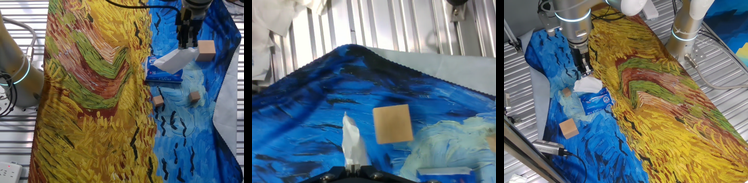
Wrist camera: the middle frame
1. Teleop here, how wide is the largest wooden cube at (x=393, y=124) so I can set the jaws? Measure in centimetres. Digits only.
5.9
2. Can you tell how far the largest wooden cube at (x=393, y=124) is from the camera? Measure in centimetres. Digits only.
41.3
